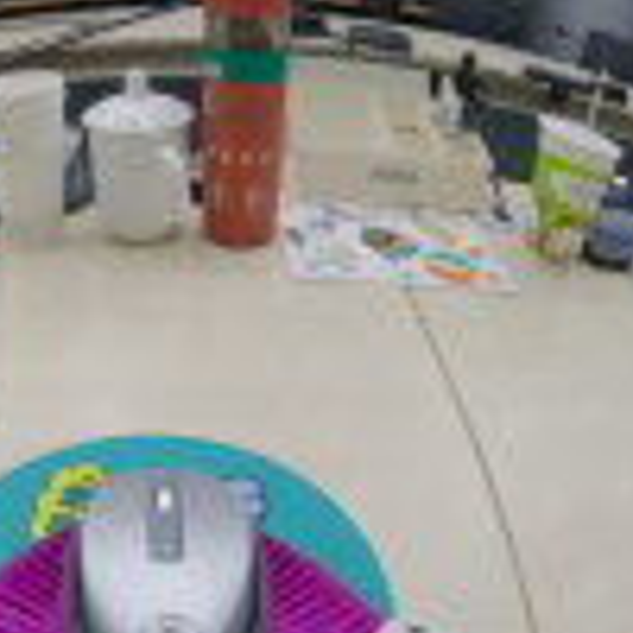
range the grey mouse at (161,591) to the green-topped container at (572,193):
18.7 inches
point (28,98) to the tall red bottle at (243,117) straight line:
6.4 inches
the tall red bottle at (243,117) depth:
15.5 inches
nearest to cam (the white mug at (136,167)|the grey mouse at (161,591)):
the grey mouse
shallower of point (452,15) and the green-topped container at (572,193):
the green-topped container at (572,193)
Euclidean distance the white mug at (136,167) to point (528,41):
169.3 inches
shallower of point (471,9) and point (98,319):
point (98,319)
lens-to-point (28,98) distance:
13.5 inches
